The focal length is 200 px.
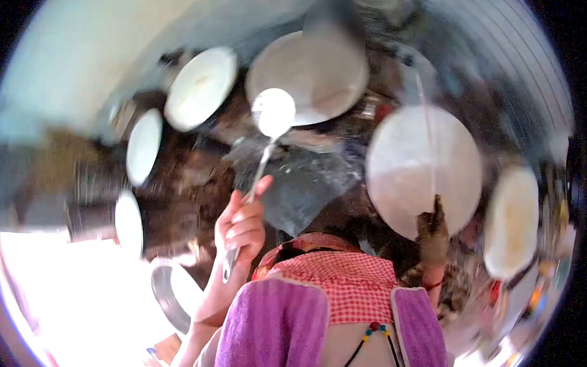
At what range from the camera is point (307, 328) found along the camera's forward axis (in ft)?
0.530

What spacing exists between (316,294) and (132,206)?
1015mm

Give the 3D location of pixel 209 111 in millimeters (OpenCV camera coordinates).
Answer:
(-308, -266, 634)

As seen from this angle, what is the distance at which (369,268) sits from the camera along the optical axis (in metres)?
0.334

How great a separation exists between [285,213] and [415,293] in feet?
3.918

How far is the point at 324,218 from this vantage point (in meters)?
1.318

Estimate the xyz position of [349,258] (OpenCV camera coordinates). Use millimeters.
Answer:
(115, 153, 365)

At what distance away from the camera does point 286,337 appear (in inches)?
5.91

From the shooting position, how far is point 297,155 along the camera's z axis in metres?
1.384

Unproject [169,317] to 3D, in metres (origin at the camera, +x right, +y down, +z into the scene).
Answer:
(-0.783, 0.871, 0.843)

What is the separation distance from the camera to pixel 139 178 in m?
0.791

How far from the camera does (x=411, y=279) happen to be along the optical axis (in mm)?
514

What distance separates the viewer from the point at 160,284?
889mm

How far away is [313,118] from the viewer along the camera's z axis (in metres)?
0.543
